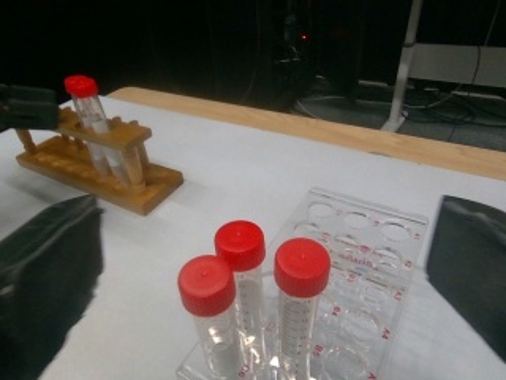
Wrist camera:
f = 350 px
The red cap at (302, 265) width?

0.8 inches

depth of the red cap at (302, 265)

5.0 inches

